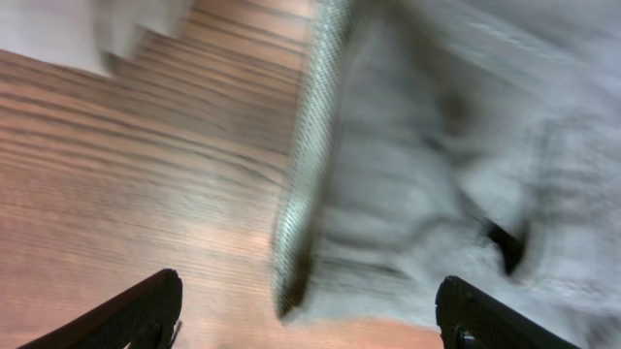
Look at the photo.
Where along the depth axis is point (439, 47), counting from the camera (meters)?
Somewhere near 0.136 meters.
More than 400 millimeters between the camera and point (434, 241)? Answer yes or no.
no
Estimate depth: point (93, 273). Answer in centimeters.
Around 18.0 centimeters.
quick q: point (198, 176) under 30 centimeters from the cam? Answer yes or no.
yes
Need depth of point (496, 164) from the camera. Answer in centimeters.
It's 17.1 centimeters away.
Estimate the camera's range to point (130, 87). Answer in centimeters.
Approximately 13.0 centimeters.
